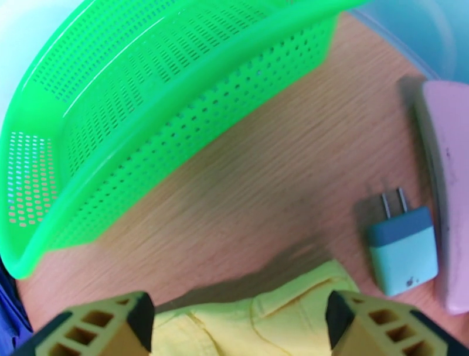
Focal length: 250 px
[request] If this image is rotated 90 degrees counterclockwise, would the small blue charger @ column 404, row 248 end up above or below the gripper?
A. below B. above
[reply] B
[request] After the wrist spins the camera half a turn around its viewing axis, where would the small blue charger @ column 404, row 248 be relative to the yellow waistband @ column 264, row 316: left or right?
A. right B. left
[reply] B
